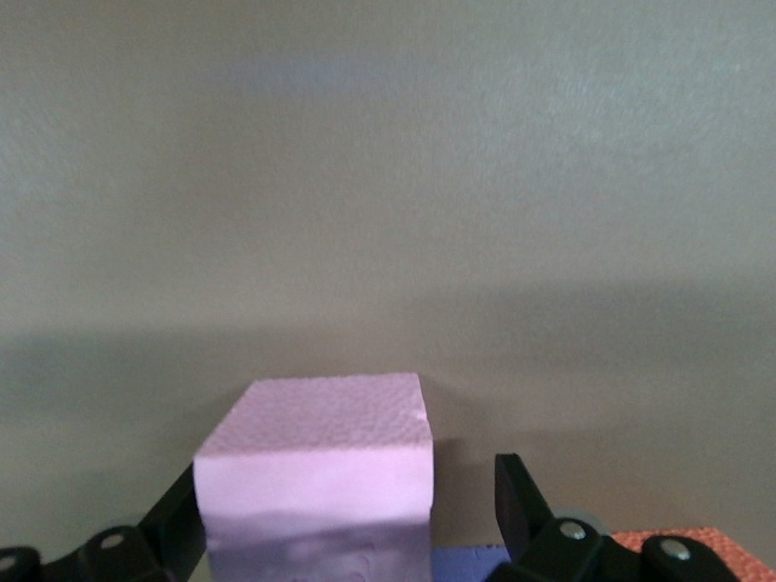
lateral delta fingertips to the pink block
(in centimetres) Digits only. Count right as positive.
-0.8

